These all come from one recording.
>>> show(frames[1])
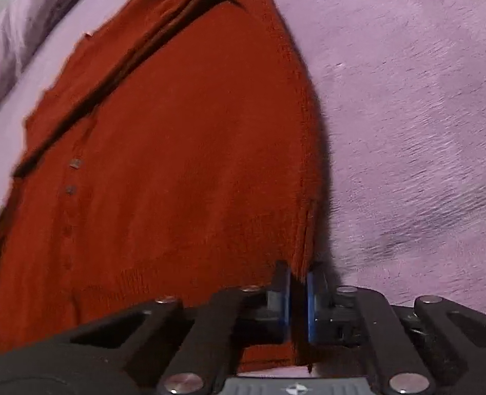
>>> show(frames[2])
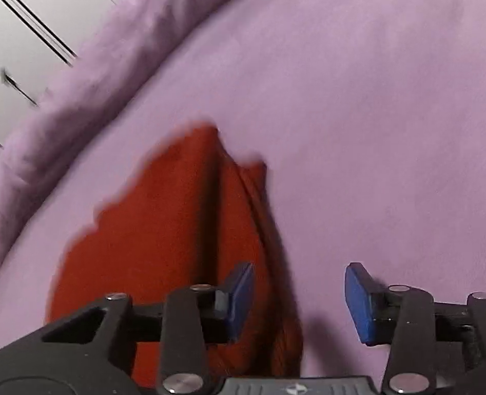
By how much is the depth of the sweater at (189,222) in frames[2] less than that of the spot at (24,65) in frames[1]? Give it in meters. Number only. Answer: 0.767
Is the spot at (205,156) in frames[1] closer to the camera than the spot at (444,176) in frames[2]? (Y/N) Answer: N
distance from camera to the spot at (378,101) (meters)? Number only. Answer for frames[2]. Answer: 0.232
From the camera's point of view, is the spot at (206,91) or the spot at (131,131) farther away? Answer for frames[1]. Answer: spot at (131,131)
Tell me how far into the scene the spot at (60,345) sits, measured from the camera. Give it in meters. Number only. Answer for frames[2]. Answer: 0.065
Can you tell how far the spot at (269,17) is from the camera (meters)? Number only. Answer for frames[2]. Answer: 0.468
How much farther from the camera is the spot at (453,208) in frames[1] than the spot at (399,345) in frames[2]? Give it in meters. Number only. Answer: 0.054
